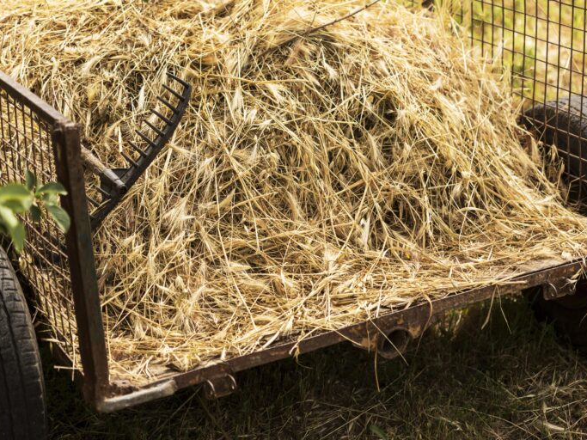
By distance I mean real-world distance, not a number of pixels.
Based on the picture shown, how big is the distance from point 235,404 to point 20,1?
177 centimetres

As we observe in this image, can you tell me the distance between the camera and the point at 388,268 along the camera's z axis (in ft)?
9.27

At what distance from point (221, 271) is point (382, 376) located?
2.83 feet

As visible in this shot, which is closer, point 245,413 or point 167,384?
point 167,384

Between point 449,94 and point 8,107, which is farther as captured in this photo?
point 449,94

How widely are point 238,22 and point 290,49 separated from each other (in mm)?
231

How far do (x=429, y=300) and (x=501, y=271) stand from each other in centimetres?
34

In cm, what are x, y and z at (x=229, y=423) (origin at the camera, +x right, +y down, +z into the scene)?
(-21, 68, 303)

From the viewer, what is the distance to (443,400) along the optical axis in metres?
3.17

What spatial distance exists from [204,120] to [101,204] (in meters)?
0.52

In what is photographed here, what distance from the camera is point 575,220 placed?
3110mm

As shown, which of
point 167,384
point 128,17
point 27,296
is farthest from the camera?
point 128,17

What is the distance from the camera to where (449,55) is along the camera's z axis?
11.6 ft

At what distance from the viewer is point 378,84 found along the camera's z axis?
312 cm

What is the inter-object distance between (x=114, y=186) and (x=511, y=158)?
1588 millimetres

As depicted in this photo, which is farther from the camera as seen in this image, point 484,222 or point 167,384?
point 484,222

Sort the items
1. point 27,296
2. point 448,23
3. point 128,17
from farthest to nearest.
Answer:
point 448,23, point 128,17, point 27,296

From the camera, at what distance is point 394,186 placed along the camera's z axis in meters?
3.02

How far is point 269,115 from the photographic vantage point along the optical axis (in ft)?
9.68

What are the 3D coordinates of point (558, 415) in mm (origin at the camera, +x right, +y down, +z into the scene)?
(923, 682, 3172)

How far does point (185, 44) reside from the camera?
3094 mm

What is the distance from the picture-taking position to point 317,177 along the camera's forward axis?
2.95 m

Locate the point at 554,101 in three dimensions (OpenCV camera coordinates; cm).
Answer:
(99, -45, 346)
